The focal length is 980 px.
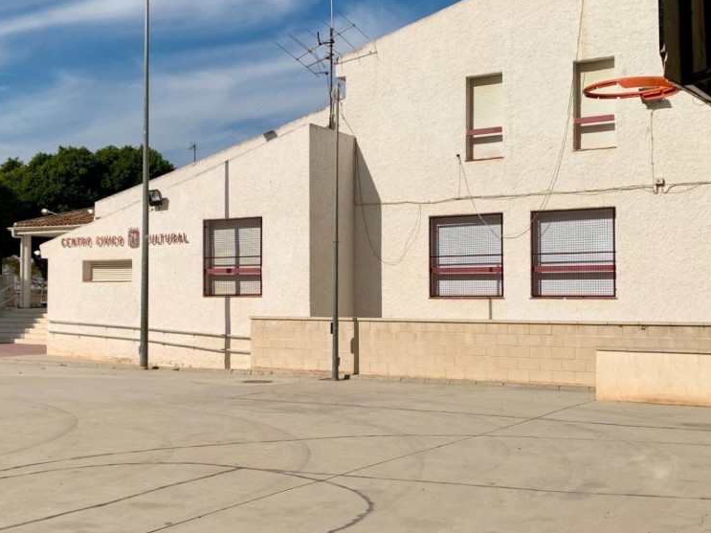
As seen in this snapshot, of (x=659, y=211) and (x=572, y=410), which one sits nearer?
(x=572, y=410)

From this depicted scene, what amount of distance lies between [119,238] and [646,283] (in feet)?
46.8

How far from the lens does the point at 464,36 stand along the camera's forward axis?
23.6m

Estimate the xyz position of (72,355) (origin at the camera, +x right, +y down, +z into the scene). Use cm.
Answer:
(-837, 264, 2830)

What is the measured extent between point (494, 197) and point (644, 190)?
3354 millimetres

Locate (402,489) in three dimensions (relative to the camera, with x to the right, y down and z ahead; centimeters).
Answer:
(41, 200, 884)

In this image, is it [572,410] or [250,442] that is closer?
[250,442]

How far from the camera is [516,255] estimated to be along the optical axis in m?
22.9

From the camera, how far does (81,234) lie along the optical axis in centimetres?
2836

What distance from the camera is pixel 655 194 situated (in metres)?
21.3

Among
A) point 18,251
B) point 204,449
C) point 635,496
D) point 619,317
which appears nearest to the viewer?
point 635,496

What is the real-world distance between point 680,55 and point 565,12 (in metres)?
15.9

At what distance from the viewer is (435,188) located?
23871mm

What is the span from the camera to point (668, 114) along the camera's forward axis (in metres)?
21.3

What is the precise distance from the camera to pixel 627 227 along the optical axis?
852 inches

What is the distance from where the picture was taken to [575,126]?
22.4 meters

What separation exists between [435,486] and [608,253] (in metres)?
14.0

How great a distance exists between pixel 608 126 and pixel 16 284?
1066 inches

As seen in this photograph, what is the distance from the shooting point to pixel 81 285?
2814 cm

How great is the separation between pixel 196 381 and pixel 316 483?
1186 centimetres

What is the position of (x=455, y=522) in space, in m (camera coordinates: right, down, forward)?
(0.75, 1.96, 7.58)

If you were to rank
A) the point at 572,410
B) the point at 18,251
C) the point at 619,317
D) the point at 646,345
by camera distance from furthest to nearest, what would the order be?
the point at 18,251 > the point at 619,317 > the point at 646,345 > the point at 572,410

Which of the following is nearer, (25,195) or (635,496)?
(635,496)
